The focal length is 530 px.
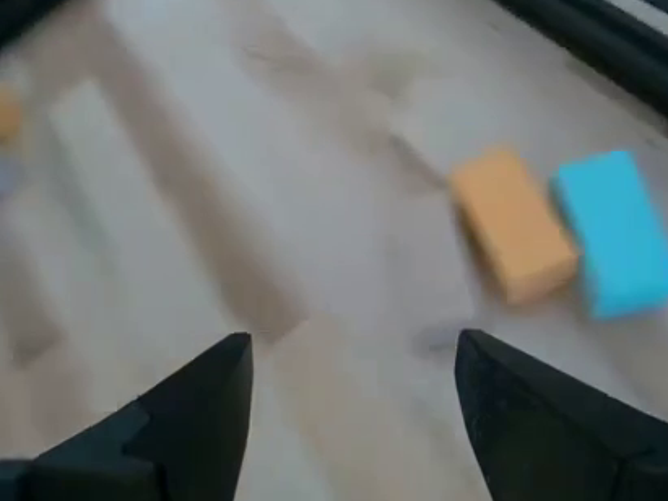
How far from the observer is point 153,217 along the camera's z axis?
314 millimetres

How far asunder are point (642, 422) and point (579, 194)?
0.17m

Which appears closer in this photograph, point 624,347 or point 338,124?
point 624,347

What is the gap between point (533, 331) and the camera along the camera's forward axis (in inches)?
9.13

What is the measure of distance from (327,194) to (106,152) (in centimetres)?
16.6

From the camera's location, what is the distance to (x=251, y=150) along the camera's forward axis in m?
0.31

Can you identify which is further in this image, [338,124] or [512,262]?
[338,124]

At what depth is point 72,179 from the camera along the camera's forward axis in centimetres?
34.8

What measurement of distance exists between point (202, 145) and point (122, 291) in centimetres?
10.2

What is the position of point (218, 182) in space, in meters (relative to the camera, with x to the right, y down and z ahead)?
(-0.069, -0.040, 0.311)

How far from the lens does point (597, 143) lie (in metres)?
0.26

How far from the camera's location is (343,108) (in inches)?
12.11

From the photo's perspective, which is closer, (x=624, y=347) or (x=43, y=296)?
(x=624, y=347)

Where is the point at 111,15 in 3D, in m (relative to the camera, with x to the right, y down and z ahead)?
(-0.176, -0.185, 0.407)

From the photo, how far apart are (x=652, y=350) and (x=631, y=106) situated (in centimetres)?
11.8

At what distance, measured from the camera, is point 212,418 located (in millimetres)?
74

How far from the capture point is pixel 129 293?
0.975 ft
